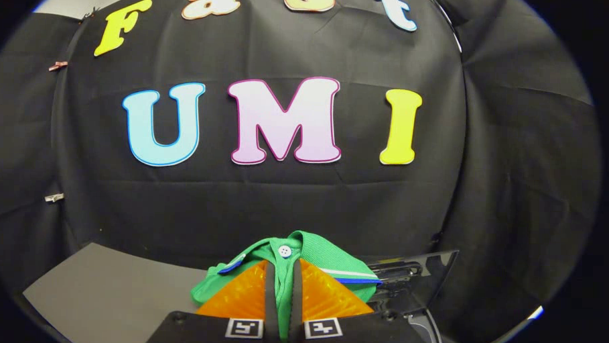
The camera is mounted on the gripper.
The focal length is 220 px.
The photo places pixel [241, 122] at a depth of 663 millimeters.
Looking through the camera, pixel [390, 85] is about 681 millimeters away.
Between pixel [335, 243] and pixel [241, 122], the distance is 602 millimeters.
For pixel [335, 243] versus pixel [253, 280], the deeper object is pixel [335, 243].
